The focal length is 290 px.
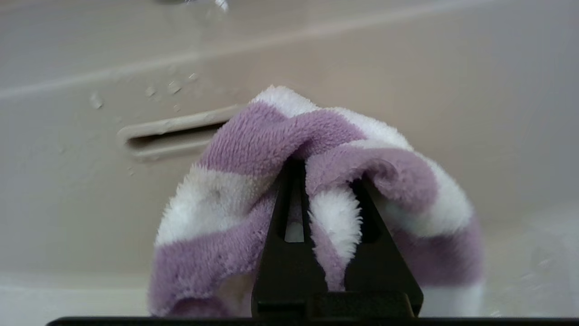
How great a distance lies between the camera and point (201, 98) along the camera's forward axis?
0.392 feet

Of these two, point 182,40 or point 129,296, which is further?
point 129,296

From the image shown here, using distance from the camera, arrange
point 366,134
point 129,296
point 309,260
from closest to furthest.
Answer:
point 309,260 < point 366,134 < point 129,296

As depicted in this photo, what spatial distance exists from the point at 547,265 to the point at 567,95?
73 mm

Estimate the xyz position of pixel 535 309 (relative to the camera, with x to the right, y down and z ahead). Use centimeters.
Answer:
(10.3, 6.0, 12.2)

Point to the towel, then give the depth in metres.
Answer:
[253,145], 0.109 metres

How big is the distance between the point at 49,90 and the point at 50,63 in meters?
0.024

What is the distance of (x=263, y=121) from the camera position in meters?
0.111

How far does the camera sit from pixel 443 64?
0.353 feet

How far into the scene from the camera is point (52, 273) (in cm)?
18.8

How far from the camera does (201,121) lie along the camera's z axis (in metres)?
0.127

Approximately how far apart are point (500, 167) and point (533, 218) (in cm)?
3.1

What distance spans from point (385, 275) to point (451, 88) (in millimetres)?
79

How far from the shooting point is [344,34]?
0.341ft

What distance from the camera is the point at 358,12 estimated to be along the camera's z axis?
101 mm

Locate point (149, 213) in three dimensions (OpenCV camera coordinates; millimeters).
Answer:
(-76, 25, 159)

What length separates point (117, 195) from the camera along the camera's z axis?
0.512 feet

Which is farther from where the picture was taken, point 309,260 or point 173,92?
point 173,92
